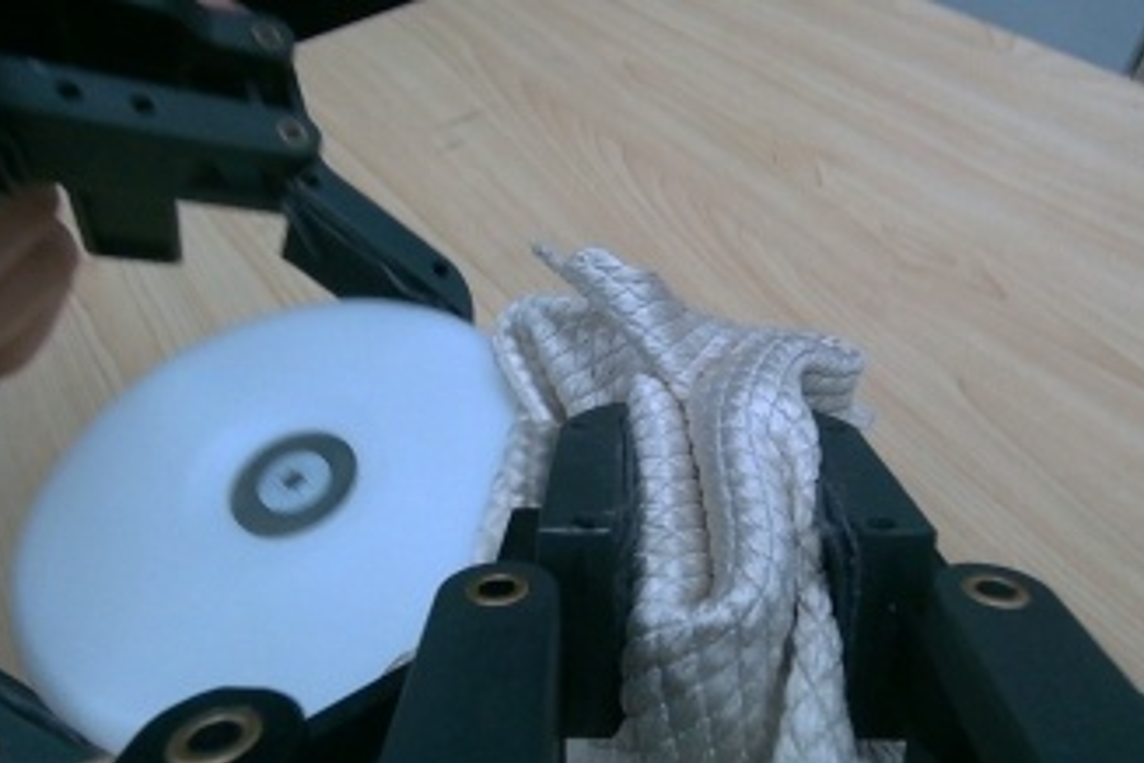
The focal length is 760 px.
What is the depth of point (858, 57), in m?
0.422
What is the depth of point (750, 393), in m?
0.097
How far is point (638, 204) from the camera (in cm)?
34.8
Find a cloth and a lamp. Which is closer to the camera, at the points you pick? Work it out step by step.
Cloth: at (694, 526), depth ≈ 8.7 cm
Lamp: at (257, 509), depth ≈ 11.4 cm
Comparison: 8.7 < 11.4
Answer: cloth
